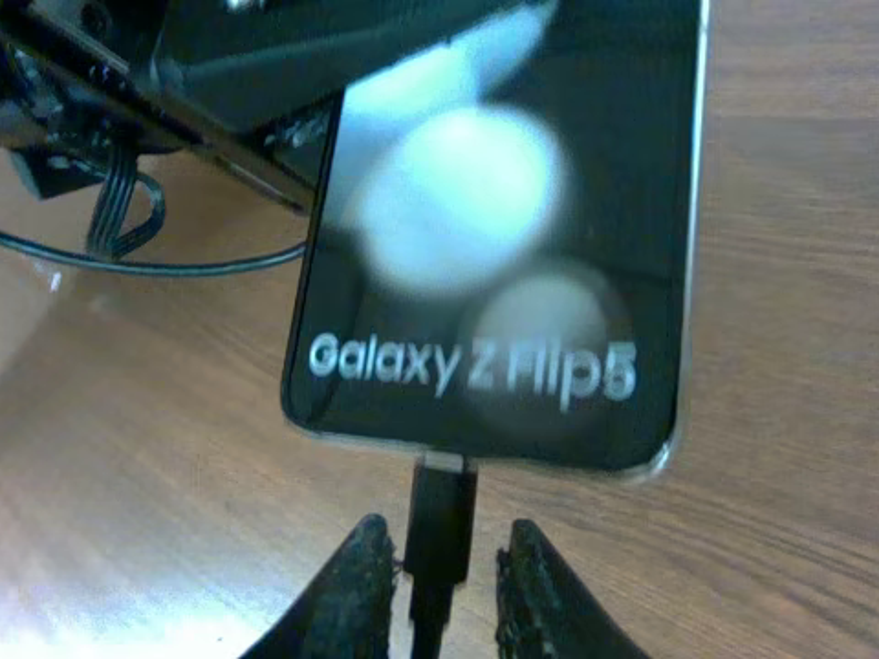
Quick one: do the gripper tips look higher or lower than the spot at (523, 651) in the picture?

higher

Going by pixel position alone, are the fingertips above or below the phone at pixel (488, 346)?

below

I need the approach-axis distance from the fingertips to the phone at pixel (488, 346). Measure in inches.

0.5

